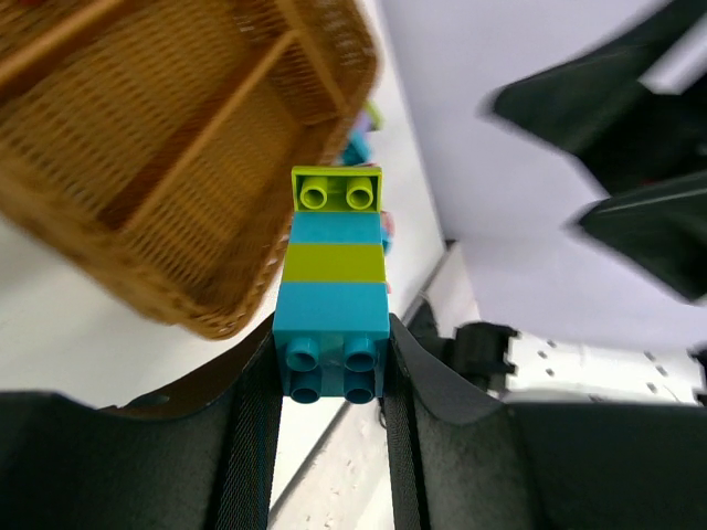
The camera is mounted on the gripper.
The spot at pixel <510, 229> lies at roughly 0.764m from the camera.
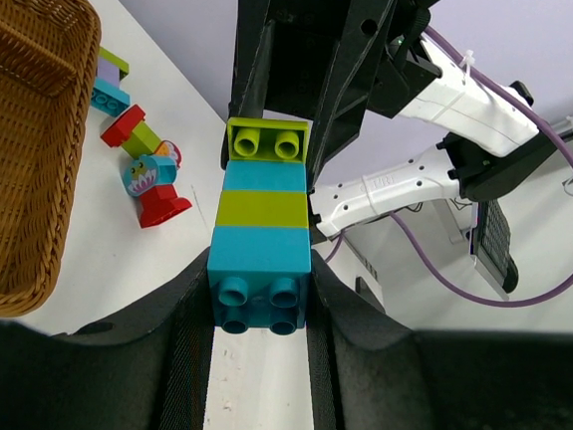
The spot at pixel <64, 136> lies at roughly 0.376m from the camera.
